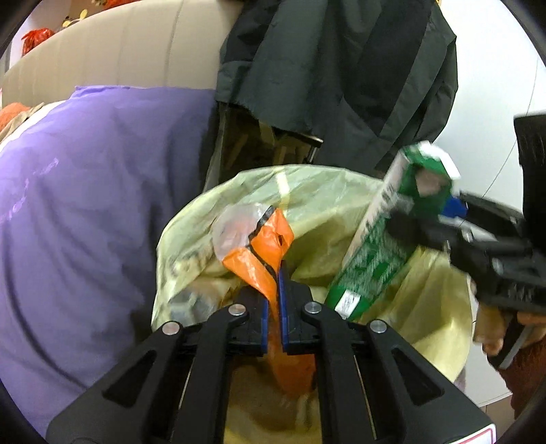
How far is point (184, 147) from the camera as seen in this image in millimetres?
278

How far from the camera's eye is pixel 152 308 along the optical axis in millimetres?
142

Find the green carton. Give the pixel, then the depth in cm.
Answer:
(382,246), 11.2 cm

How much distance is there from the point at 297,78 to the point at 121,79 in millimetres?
567

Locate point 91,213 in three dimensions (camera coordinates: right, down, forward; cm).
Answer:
(-17.5, -0.4, 15.0)

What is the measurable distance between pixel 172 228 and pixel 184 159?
0.522 feet

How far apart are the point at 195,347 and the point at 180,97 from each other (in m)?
0.503

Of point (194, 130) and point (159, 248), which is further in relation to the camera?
point (194, 130)

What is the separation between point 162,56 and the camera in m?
0.420

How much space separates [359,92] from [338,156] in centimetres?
15.1

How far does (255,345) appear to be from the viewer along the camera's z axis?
0.065 m

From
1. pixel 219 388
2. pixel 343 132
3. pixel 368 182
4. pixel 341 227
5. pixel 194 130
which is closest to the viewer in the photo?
pixel 219 388

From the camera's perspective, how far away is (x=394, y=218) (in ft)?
0.334

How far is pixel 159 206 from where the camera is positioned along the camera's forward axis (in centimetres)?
19.6

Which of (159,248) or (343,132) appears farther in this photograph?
(343,132)

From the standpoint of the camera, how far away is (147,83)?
1.538ft

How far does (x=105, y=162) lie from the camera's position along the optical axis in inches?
7.80

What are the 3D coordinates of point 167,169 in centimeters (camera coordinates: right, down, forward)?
(-12.5, -5.8, 22.8)
